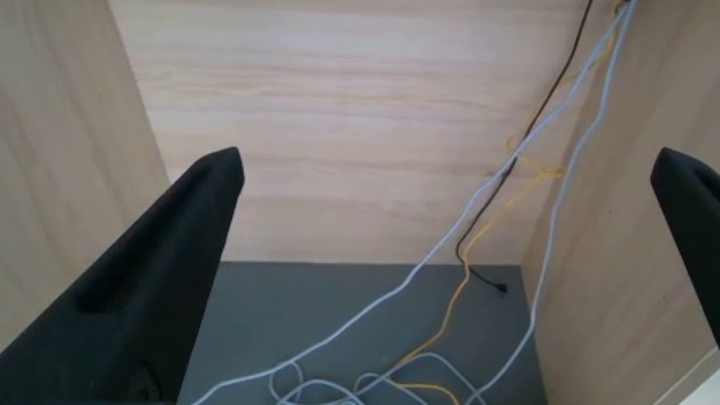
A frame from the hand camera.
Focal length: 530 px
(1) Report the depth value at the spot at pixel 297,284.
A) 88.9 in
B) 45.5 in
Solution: B
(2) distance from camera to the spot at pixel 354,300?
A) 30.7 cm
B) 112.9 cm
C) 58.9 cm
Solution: B
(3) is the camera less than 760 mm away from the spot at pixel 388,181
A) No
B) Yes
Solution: A
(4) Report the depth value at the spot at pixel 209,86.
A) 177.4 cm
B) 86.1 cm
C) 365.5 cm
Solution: B
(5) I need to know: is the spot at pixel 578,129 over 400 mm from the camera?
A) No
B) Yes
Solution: B
